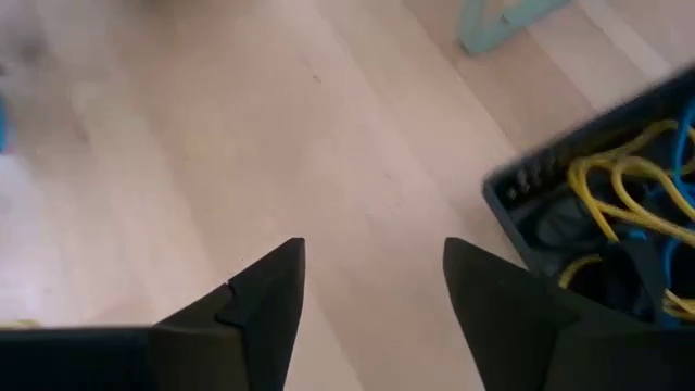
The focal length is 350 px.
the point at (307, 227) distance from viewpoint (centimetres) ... 21
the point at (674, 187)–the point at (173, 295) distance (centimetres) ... 28
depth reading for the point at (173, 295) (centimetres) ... 22
